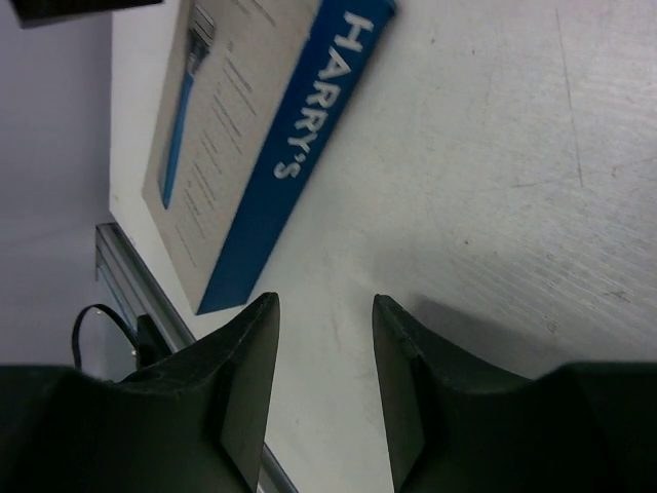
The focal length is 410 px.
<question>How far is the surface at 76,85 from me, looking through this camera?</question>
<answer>It's roughly 46.4 cm from the lens.</answer>
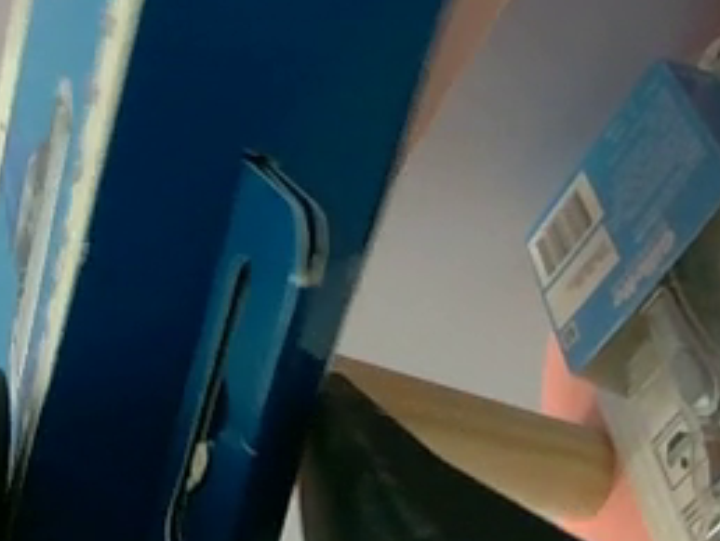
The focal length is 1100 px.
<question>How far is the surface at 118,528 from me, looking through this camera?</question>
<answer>It's roughly 12.6 cm from the lens.</answer>
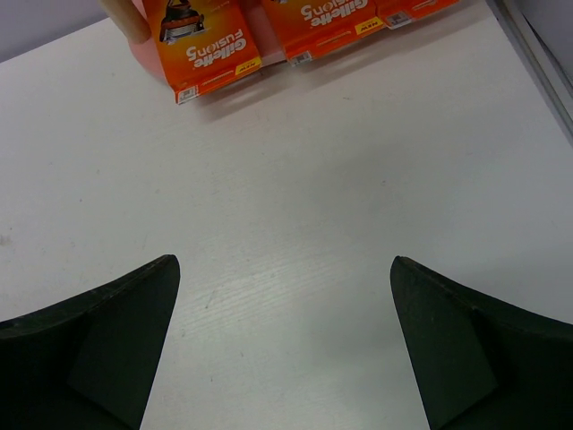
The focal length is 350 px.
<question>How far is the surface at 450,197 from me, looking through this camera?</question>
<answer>It's roughly 34.3 cm from the lens.</answer>
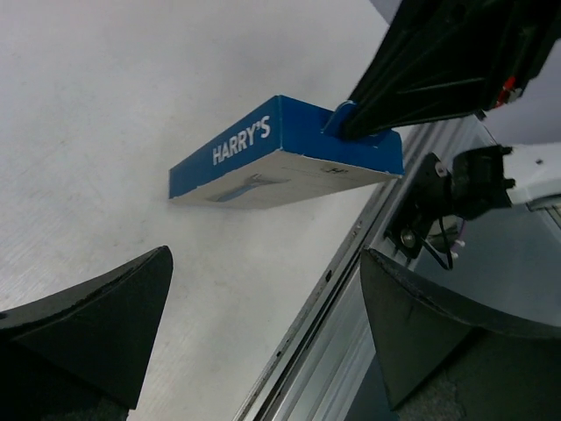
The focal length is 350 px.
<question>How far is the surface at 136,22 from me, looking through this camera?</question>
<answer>It's roughly 39.9 cm from the lens.</answer>
